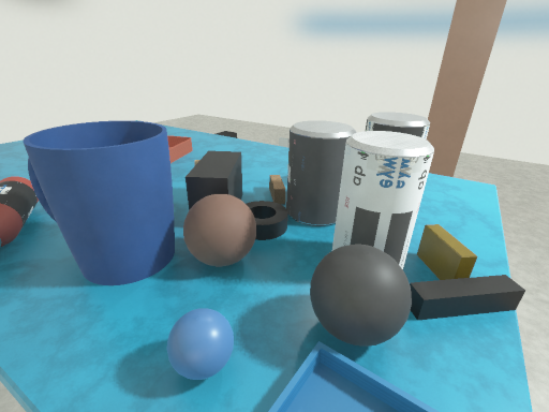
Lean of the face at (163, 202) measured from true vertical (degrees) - 4 deg
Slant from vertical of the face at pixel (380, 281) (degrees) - 54 deg
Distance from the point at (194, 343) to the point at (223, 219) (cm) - 10.4 centimeters
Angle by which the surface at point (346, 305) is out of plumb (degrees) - 25 deg
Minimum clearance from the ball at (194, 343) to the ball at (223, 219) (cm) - 5.9 centimeters
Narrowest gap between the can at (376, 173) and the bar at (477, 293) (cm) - 2.1 centimeters
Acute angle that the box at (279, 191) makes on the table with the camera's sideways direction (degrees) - 82 deg
